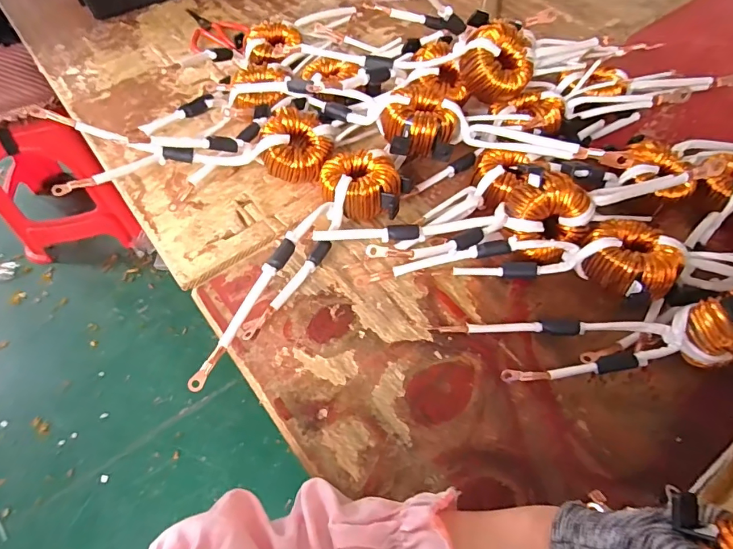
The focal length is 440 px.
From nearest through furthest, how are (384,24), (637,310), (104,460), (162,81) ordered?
(637,310), (162,81), (384,24), (104,460)

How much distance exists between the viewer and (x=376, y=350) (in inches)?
15.70

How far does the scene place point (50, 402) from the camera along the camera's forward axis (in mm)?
1000

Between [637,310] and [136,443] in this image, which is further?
[136,443]

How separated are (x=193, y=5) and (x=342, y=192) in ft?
1.63

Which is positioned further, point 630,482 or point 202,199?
point 202,199

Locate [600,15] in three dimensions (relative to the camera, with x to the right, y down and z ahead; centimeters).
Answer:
(36.3, -40.5, 71.1)

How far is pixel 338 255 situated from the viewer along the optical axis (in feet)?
1.48

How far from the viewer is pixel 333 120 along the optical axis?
0.50 m

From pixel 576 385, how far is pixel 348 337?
200 mm

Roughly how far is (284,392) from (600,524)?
0.24m

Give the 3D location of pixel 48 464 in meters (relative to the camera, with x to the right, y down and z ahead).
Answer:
(-0.696, 0.415, 0.941)

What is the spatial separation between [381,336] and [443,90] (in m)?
0.29

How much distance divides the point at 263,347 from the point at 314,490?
14.1cm

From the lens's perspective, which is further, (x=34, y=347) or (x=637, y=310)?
(x=34, y=347)

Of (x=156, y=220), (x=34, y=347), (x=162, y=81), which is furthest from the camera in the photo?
(x=34, y=347)

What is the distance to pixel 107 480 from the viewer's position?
3.054 ft

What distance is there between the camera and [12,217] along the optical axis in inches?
42.06

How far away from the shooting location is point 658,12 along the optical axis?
0.72m

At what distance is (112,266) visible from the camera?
48.31 inches

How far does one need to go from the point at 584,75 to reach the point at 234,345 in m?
0.49

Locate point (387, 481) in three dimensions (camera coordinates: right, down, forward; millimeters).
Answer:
(15, 158, 341)

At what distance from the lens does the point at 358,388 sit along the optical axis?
14.93 inches
